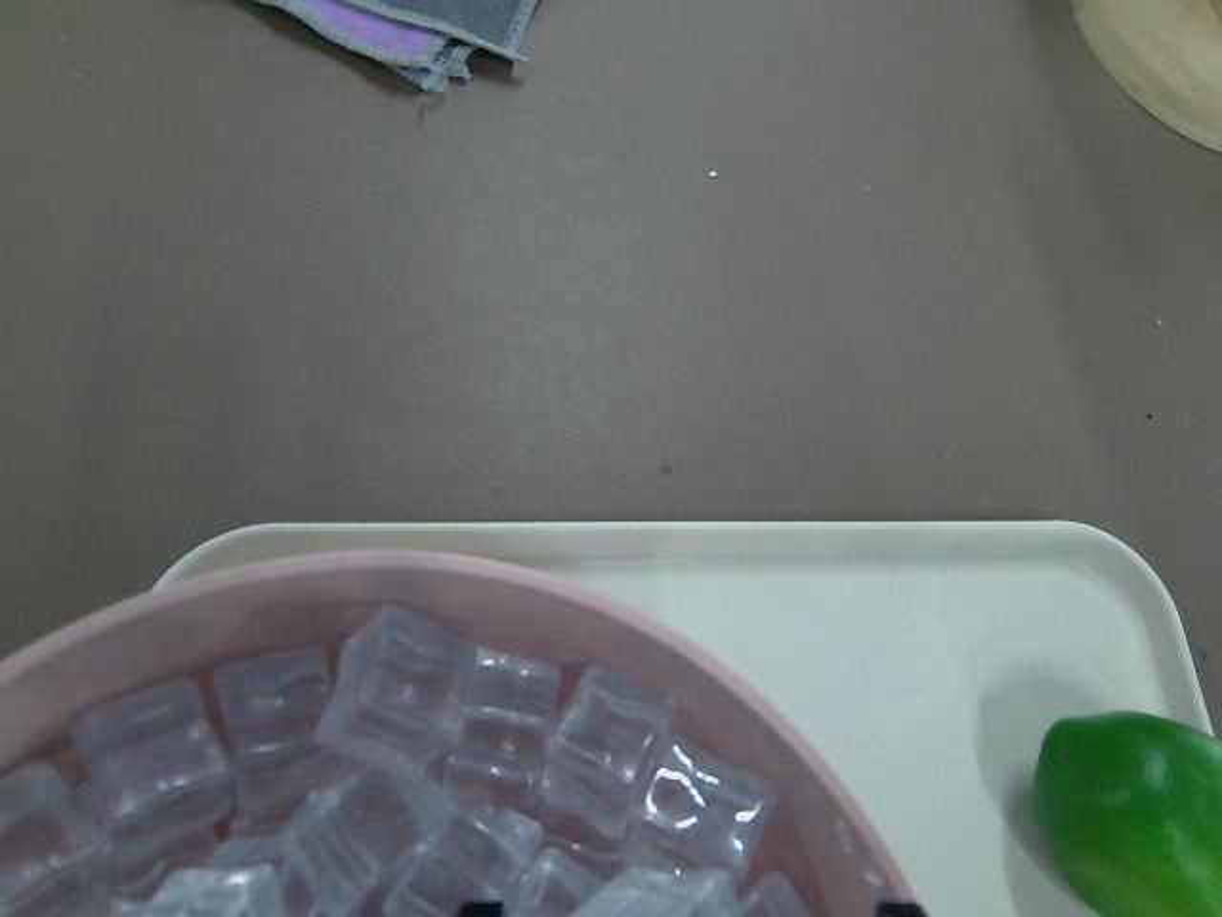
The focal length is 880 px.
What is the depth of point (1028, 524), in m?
0.290
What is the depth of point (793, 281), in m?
0.321
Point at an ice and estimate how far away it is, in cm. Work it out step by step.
Position in the image: (392, 715)
Endpoints: (376, 764), (425, 618)
Apparent span = sqrt((425 - 376)**2 + (764 - 618)**2) = 154 px
True span ~ 2.9 cm
Distance from the camera = focal length * true span / apparent span = 880 * 2.9 / 154 = 16.6 cm
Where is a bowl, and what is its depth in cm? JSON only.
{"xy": [197, 625], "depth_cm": 16.0}
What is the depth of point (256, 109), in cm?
31.0
